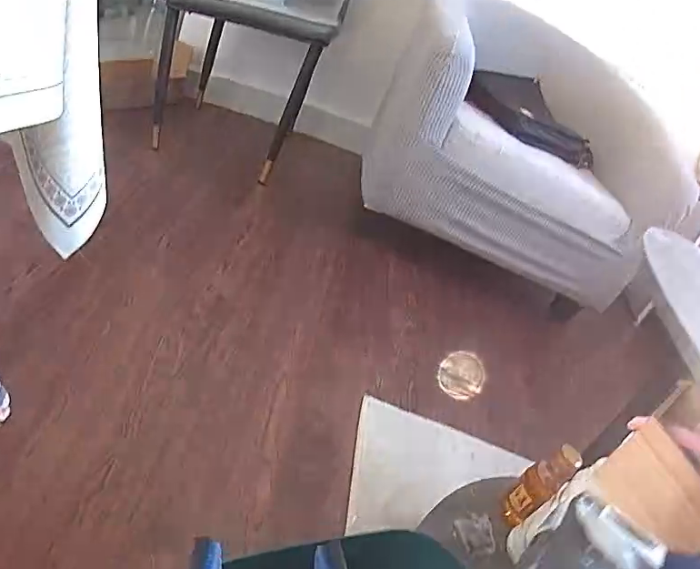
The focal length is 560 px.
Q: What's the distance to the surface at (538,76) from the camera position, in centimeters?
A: 149.8 centimeters
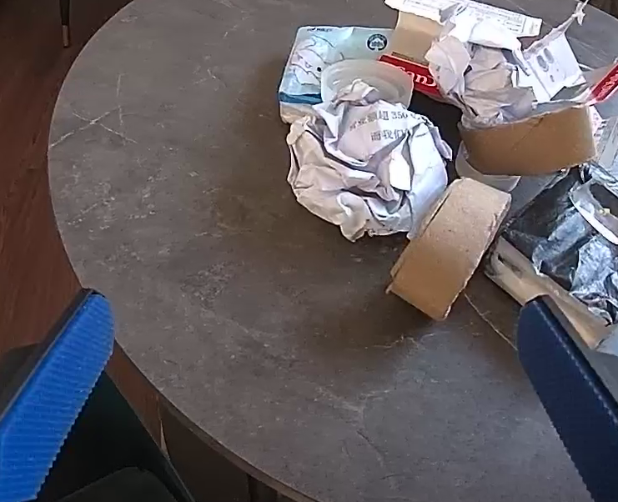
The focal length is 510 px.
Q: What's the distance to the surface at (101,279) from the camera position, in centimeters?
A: 16.5 centimeters
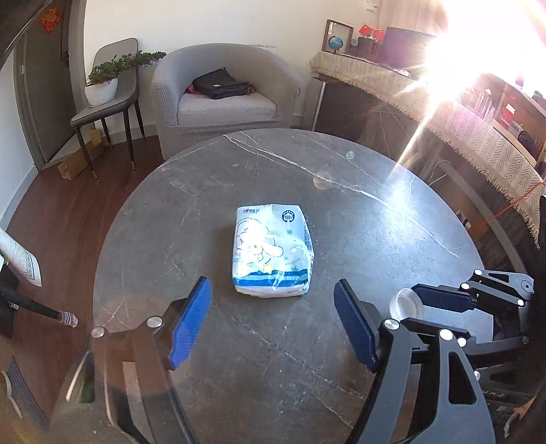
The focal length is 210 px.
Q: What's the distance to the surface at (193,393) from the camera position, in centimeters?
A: 9.3 centimeters
